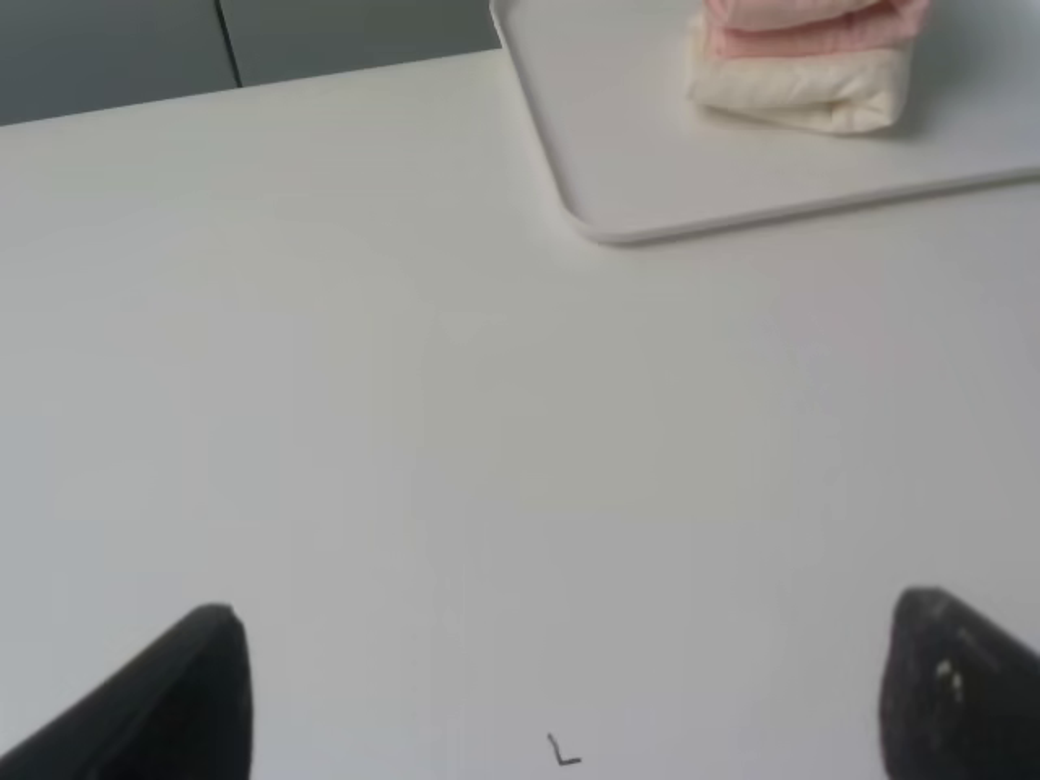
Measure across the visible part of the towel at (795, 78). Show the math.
Physical size: about 12.1 cm
Edge pixels: (692, 64), (906, 94)
Size in pixels = sqrt((906 - 692)^2 + (94 - 64)^2) = 216 px
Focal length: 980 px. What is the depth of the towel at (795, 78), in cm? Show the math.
Depth = focal length * physical size / size in pixels = 980 * 12.1 / 216 = 54.9 cm
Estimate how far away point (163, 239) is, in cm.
56.1
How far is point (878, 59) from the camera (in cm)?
54.7
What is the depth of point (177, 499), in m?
0.46
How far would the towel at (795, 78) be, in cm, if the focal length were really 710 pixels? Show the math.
Depth = focal length * physical size / size in pixels = 710 * 12.1 / 216 = 39.8 cm
